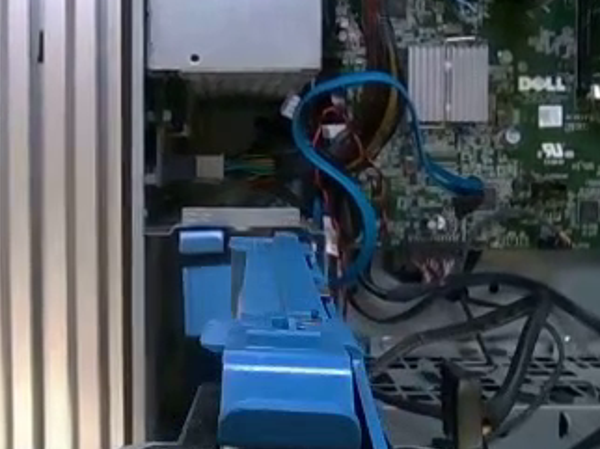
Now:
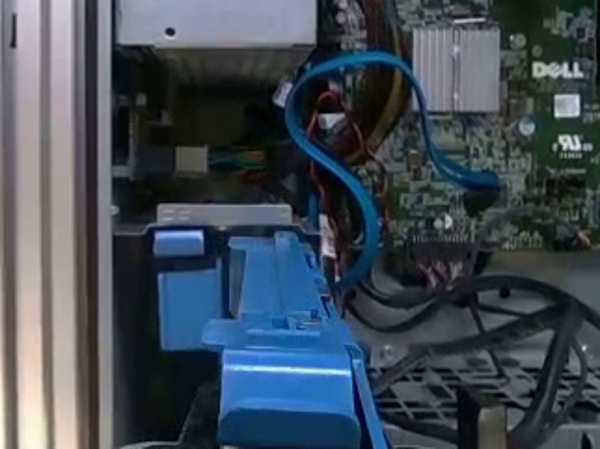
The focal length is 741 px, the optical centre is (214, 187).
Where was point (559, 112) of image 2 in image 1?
[543, 122]
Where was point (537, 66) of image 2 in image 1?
[523, 80]
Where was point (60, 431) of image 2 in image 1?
[84, 415]
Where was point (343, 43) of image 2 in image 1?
[345, 58]
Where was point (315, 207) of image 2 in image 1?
[320, 210]
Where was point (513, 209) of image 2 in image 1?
[501, 211]
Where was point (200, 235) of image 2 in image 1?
[219, 235]
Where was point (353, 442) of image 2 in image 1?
on the gripper
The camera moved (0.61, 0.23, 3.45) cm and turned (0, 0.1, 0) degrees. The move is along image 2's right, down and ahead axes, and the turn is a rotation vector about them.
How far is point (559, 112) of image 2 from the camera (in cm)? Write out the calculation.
In image 1: (543, 122)
Lens distortion: small
Corrected for the turn = (543, 122) rotated by (0, -0.1, 0) degrees = (541, 122)
Parallax in x = 541 - 559 = -18 px
Pixels from centre = 541 - 214 = 327 px
Depth = (focal length × move right - pixels from centre × move ahead) / parallax = (741 × 0.61 - 327 × 3.45) / (-18) = (452.01 - 1128.15) / (-18) = -676.14 / (-18) = 37.6 cm
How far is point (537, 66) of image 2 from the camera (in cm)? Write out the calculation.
In image 1: (523, 80)
Lens distortion: small
Corrected for the turn = (523, 80) rotated by (0, -0.1, 0) degrees = (521, 80)
Parallax in x = 521 - 537 = -16 px
Pixels from centre = 521 - 214 = 307 px
Depth = (focal length × move right - pixels from centre × move ahead) / parallax = (741 × 0.61 - 307 × 3.45) / (-16) = (452.01 - 1059.15) / (-16) = -607.14 / (-16) = 37.9 cm
